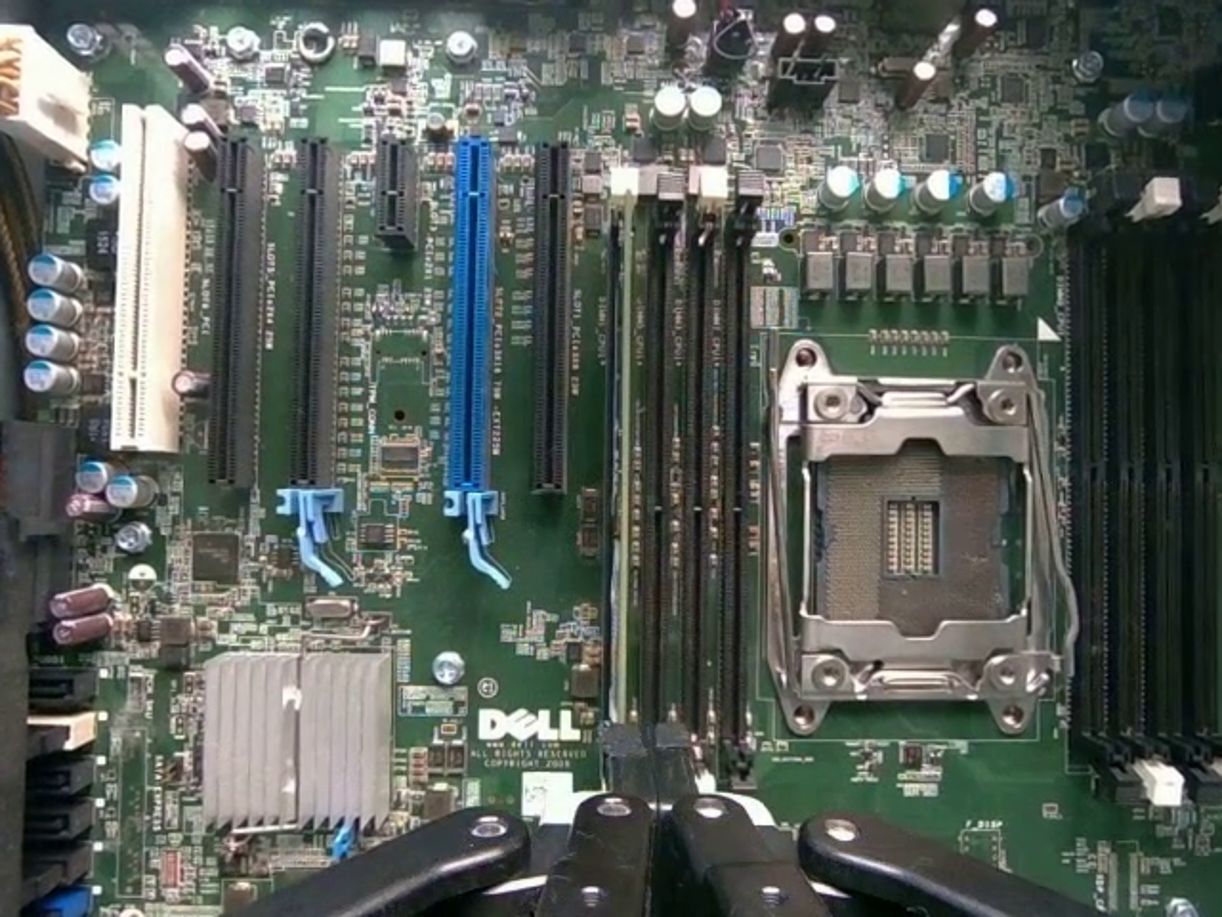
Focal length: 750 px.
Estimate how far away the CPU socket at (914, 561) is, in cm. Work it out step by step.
Real size ~ 8.4 cm
Opposite edges: (913, 380), (916, 701)
Size in pixels = sqrt((916 - 913)**2 + (701 - 380)**2) = 321 px
Depth = focal length * real size / size in pixels = 750 * 8.4 / 321 = 19.6 cm
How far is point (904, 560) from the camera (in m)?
0.198
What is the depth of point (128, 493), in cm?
18.9
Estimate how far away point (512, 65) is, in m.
0.203
